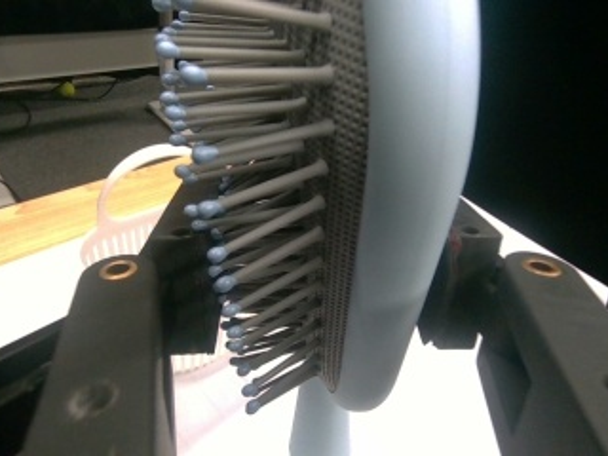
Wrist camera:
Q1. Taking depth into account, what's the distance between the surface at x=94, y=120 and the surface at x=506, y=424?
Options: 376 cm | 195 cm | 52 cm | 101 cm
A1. 195 cm

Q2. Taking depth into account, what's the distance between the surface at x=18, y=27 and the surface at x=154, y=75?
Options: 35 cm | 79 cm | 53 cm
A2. 79 cm

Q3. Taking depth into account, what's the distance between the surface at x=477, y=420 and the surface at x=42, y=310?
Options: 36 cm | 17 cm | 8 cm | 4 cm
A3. 36 cm

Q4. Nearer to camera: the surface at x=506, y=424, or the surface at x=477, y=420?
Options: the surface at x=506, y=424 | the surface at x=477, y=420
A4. the surface at x=506, y=424

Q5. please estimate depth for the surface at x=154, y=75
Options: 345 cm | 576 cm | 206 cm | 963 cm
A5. 206 cm

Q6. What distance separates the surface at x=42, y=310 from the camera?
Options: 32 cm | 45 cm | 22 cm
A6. 32 cm

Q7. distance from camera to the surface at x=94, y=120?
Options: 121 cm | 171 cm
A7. 171 cm

